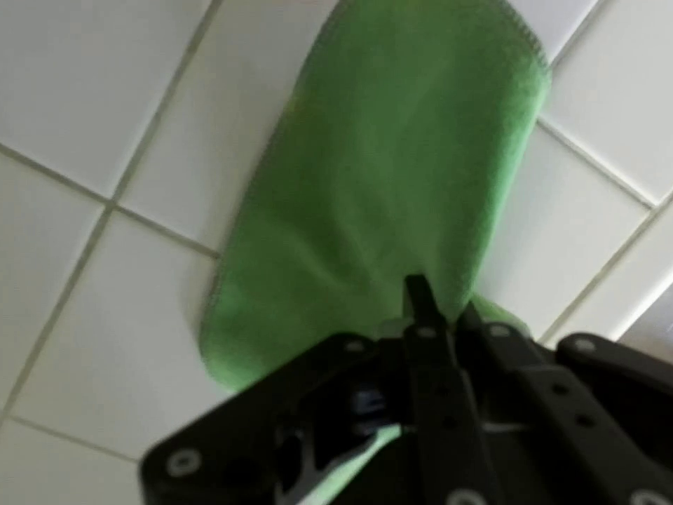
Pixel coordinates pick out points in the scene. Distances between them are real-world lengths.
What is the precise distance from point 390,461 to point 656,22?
18.5 centimetres

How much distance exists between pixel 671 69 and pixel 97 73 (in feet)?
0.673

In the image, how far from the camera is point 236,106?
0.593 feet

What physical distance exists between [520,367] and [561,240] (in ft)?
0.414

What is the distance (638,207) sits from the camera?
0.698 feet

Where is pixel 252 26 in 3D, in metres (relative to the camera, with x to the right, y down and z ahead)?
(-0.028, -0.075, 0.171)

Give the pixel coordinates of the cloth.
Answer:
[374,162]

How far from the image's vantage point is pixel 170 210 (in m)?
0.193

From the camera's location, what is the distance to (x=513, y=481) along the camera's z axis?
0.272 feet

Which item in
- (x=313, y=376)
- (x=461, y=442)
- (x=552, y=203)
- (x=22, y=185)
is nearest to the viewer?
(x=461, y=442)

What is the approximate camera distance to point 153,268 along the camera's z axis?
0.662 feet

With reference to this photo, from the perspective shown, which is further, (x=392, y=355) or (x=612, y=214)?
(x=612, y=214)

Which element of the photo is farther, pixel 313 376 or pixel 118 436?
pixel 118 436

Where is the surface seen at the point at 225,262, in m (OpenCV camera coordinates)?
(-0.043, 0.004, 0.197)

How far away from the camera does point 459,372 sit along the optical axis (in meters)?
0.103

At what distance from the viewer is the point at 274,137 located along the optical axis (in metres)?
0.185

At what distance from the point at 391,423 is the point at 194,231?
110mm

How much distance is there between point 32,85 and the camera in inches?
6.75
